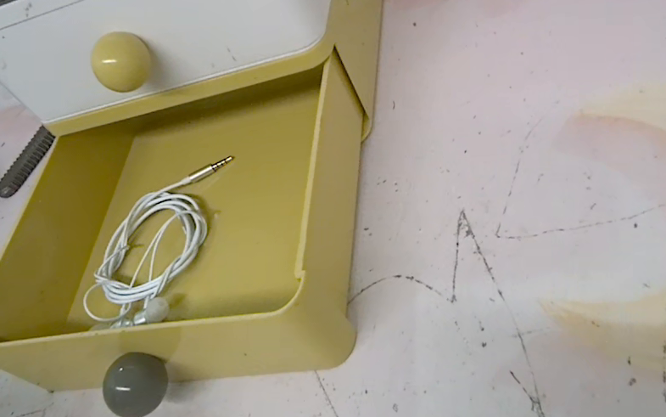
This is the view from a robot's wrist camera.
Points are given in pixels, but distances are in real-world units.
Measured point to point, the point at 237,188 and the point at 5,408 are 180 millimetres apart.
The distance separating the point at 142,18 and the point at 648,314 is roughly 272 millimetres.
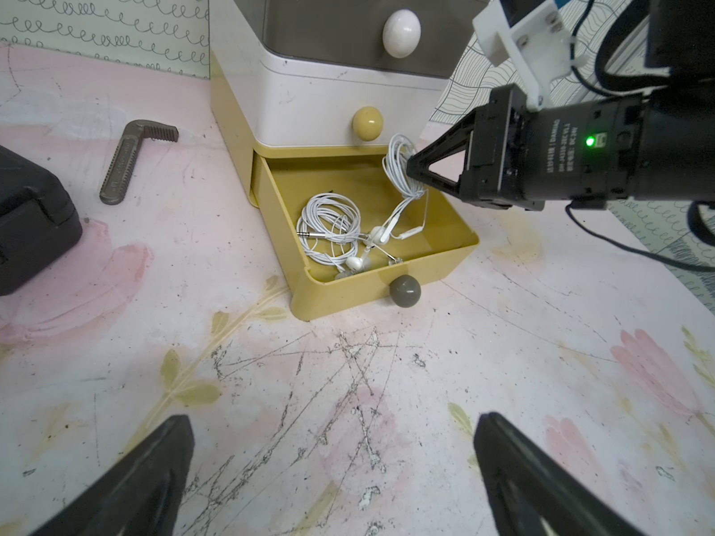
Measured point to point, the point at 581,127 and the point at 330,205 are 233 millimetres apart.
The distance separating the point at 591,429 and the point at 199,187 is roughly 451 millimetres.
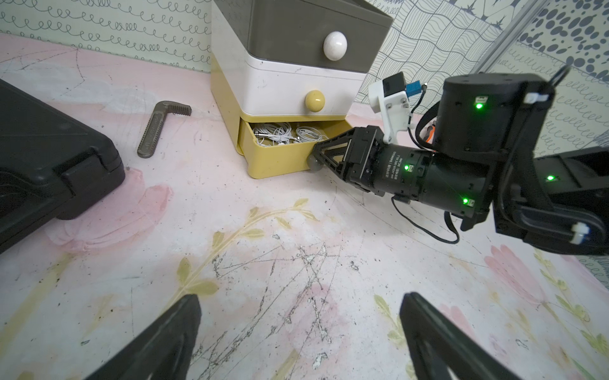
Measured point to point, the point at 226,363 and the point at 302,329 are 76 millimetres apart.
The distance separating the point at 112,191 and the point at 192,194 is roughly 83 millimetres.
